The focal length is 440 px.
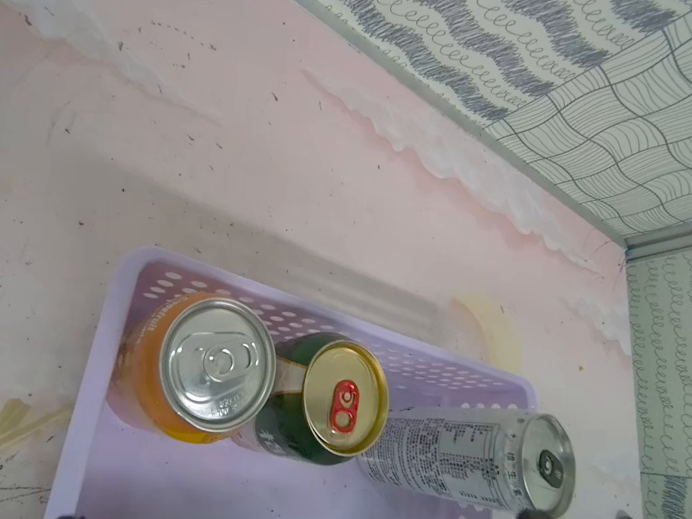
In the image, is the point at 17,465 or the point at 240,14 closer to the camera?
the point at 17,465

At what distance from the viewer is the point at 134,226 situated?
0.960 feet

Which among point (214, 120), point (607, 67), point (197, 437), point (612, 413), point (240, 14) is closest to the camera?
point (197, 437)

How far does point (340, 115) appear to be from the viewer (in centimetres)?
44.0

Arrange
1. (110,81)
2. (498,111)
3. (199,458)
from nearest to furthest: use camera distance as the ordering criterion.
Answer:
(199,458), (110,81), (498,111)

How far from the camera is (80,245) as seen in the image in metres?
0.268

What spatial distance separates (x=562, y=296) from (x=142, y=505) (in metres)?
0.555

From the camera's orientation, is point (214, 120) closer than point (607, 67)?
Yes

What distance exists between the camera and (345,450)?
22.1cm

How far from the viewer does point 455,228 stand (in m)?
0.512

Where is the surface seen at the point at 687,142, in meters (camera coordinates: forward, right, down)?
(0.608, 0.417, -0.132)

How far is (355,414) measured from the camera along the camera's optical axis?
22.8 cm

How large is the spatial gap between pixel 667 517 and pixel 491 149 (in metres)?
0.556

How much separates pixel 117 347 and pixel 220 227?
0.496 ft

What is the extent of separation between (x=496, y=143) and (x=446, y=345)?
30.6cm

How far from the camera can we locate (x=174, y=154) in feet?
1.061

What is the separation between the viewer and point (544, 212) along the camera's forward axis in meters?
0.641

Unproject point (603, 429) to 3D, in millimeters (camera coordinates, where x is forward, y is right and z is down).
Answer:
(610, 333, 210)

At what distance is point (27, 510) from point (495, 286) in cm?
47.5

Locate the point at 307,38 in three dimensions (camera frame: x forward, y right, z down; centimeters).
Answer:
(43.8, -4.0, -19.7)

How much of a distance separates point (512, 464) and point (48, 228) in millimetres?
304

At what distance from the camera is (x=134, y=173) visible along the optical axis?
0.301 meters

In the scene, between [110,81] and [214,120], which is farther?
[214,120]
